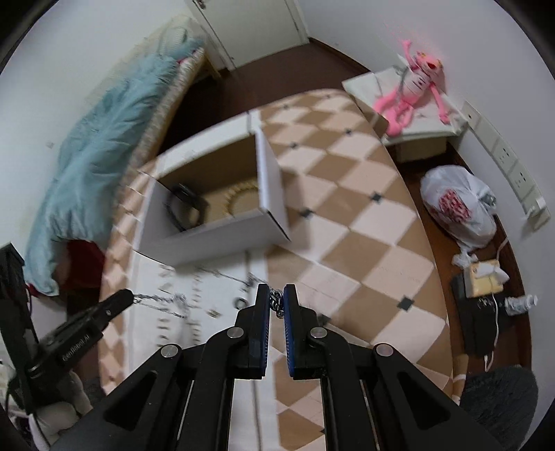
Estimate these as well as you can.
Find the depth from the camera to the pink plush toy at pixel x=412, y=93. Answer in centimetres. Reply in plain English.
The pink plush toy at pixel x=412, y=93 sits 50.6 cm from the camera.
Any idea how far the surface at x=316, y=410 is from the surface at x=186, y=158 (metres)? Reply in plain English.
The surface at x=316, y=410 and the surface at x=186, y=158 sit about 0.464 m from each other.
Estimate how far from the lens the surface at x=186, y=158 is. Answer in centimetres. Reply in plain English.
Measured from the camera, the surface at x=186, y=158 is 39.3 cm away.
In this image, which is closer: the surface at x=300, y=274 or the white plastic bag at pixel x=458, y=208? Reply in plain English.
Comparing the surface at x=300, y=274 with the white plastic bag at pixel x=458, y=208, the nearer to the camera is the surface at x=300, y=274.
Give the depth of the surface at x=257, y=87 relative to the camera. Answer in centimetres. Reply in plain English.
The surface at x=257, y=87 lies at roughly 135.0 cm from the camera.
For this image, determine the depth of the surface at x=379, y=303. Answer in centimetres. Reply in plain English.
Along the camera's viewing axis, the surface at x=379, y=303 is 17.7 cm out.
